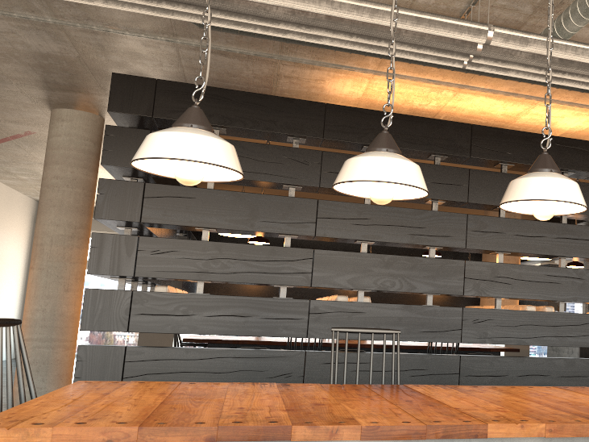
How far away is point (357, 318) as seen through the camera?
5.24m

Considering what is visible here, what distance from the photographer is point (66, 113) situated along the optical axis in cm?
792

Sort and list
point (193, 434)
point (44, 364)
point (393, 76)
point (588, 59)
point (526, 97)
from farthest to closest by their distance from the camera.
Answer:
point (44, 364) → point (526, 97) → point (588, 59) → point (393, 76) → point (193, 434)

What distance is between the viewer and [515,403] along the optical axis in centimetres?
238

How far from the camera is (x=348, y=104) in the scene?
657 cm

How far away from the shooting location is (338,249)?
11131 millimetres

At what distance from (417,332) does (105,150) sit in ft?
8.62

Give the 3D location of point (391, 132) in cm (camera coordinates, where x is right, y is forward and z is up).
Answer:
(77, 545, 72)

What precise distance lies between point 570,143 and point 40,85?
195 inches

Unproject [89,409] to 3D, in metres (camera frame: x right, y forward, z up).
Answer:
(-0.56, 2.15, -0.54)

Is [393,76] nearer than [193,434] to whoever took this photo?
No

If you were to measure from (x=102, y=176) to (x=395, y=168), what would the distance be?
9957mm

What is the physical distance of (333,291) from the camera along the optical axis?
11.0 m

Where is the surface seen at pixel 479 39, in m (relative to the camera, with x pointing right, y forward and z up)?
(1.04, 3.76, 1.05)

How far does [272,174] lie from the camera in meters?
5.35

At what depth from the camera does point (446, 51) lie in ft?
13.4

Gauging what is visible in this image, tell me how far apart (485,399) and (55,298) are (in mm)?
6005

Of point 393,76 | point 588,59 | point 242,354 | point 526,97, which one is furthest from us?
point 526,97

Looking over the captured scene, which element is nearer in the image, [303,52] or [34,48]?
[303,52]

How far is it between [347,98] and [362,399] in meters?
4.33

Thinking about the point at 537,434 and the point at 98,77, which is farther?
the point at 98,77

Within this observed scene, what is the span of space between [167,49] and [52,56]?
42.8 inches

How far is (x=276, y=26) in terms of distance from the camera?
4.05 meters
